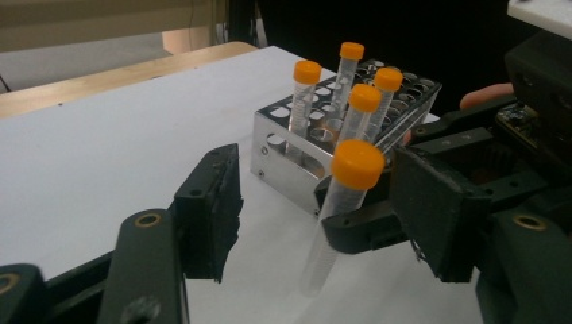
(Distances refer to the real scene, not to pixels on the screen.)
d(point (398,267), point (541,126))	15.5 centimetres
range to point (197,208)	7.5 centimetres
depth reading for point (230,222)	9.3 centimetres
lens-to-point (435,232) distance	7.6 centimetres
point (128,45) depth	214.4 centimetres
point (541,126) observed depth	13.7 centimetres
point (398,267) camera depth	24.7 centimetres
